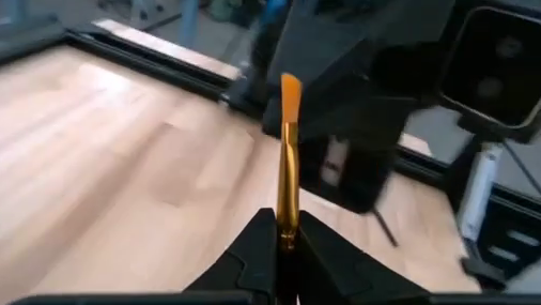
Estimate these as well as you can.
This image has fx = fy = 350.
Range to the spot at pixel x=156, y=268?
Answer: 12.4 inches or so.
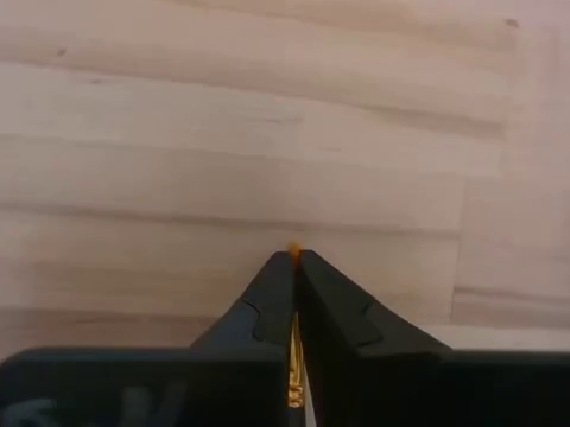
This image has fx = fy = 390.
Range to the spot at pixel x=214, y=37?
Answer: 3.7 inches or so.
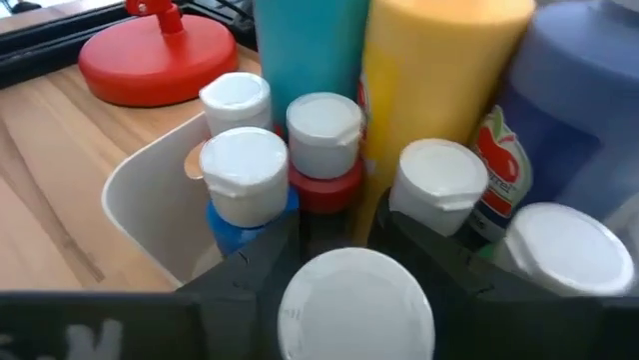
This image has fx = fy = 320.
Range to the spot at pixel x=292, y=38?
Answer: 4.6 inches or so.
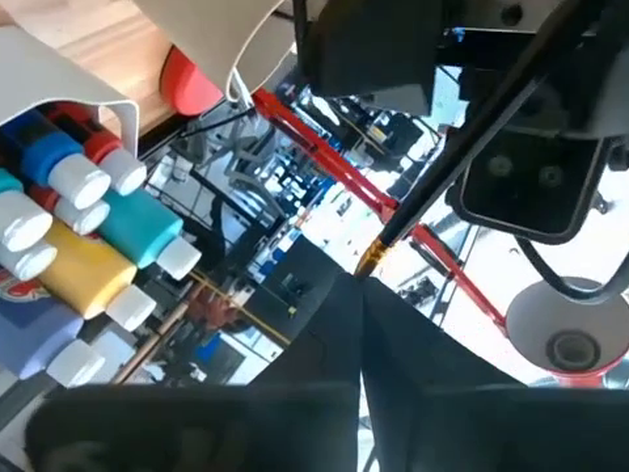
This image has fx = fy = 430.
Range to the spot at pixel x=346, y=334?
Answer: 2.9 inches or so.
